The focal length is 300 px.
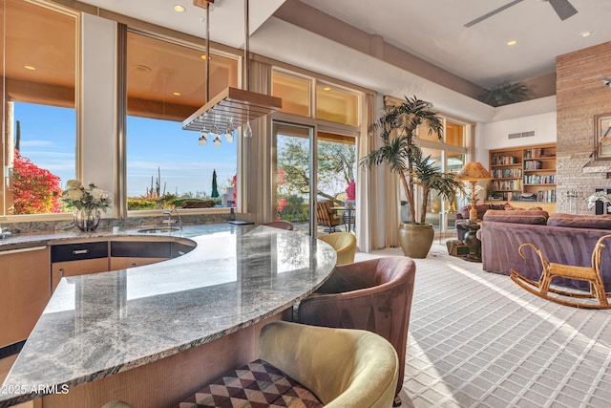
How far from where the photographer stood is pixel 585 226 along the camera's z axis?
11.8ft

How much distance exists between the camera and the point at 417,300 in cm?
338

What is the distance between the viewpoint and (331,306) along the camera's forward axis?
4.22 feet

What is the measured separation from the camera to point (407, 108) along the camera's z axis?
5422 millimetres

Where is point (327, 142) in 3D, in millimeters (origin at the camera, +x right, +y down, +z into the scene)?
(414, -1128, 5625)

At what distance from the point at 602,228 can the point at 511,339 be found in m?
2.18

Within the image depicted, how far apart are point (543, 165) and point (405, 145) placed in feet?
17.5

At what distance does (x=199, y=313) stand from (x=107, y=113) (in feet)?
10.8

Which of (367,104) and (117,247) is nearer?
(117,247)

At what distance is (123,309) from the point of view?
956 mm

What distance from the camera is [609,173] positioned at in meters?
6.14

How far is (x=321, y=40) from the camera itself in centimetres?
439

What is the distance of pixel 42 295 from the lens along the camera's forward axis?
2434 millimetres

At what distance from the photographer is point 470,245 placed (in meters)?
5.30

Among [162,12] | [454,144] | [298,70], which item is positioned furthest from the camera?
[454,144]

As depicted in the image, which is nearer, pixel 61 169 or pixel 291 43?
pixel 61 169

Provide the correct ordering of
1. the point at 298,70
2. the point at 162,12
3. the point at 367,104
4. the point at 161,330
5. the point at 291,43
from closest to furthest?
the point at 161,330
the point at 162,12
the point at 291,43
the point at 298,70
the point at 367,104

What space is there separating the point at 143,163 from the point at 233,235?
6.14 ft

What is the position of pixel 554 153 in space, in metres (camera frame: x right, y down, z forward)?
(6.47, -1.32, 7.92)

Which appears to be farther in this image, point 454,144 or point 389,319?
point 454,144

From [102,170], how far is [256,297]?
10.3ft

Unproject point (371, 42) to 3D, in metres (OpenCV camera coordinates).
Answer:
(1.22, -2.96, 5.58)

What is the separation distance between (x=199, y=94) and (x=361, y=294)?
3698 millimetres
